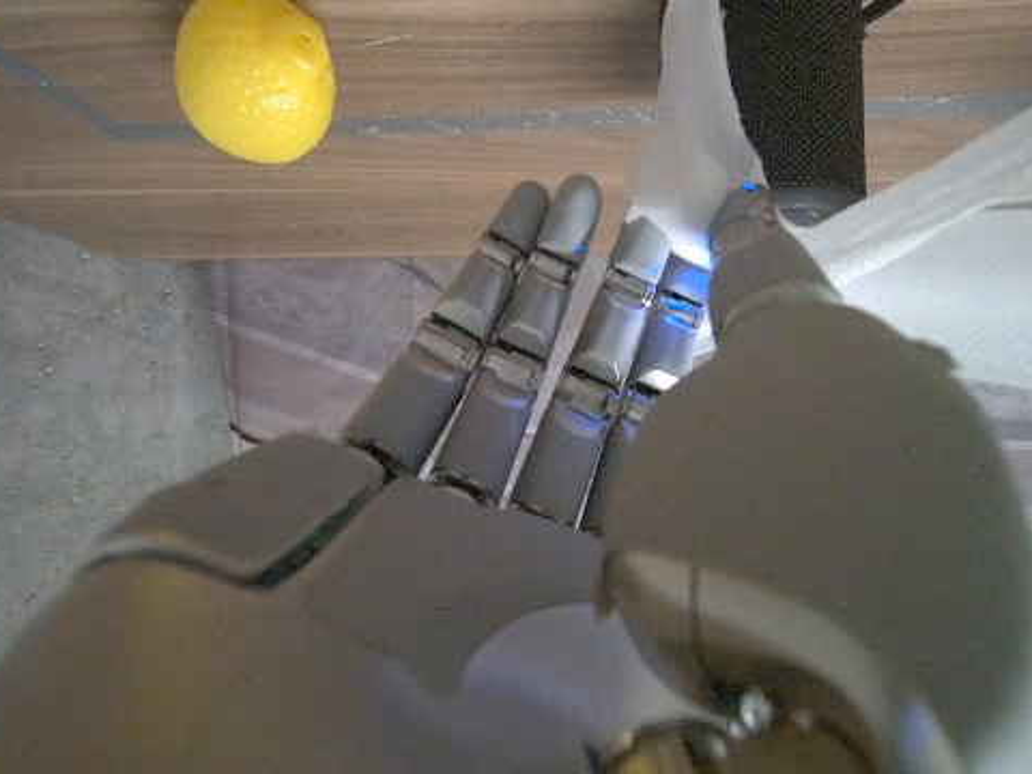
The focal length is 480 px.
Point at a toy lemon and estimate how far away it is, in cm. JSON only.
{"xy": [254, 76], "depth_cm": 18.6}
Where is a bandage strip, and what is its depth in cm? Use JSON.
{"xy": [695, 108], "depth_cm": 11.9}
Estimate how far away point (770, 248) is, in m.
0.09
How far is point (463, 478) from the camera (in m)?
0.10
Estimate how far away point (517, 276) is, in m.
0.12
